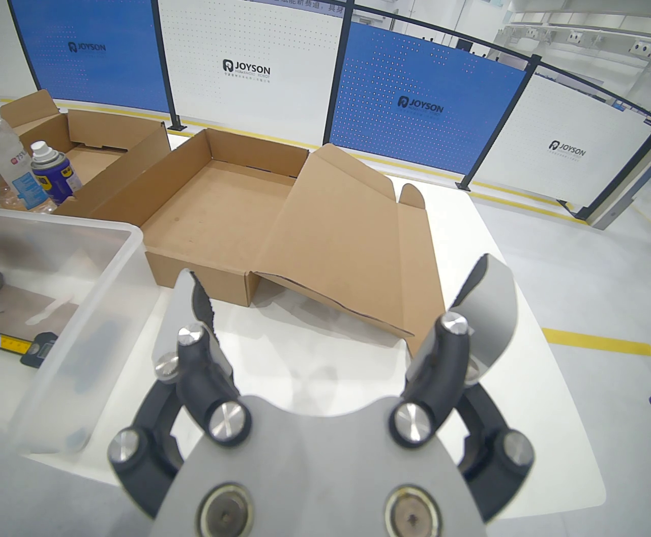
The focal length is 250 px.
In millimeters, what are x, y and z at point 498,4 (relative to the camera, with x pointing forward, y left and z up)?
(2063, -1665, 2439)

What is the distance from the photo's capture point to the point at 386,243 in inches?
15.85

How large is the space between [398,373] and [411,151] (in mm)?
2500

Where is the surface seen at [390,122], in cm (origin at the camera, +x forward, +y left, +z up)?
(217.8, -60.6, 124.0)

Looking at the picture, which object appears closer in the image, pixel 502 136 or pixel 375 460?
pixel 375 460

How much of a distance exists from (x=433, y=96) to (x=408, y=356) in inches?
94.18

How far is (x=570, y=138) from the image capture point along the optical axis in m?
2.013

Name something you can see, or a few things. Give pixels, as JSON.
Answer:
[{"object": "blue spray can", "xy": [54, 173]}]

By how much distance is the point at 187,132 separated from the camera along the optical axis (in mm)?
2330

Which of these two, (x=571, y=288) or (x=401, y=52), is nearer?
(x=571, y=288)

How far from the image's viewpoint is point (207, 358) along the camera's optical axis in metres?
0.071

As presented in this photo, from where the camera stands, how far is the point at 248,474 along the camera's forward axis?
48mm

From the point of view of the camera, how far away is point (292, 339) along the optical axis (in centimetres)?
28.6

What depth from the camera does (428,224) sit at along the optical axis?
48.0 cm

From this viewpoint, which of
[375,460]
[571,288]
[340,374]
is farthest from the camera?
[571,288]

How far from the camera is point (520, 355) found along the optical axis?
1.049 feet

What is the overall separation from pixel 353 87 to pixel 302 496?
2.486m

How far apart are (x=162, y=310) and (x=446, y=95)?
98.99 inches
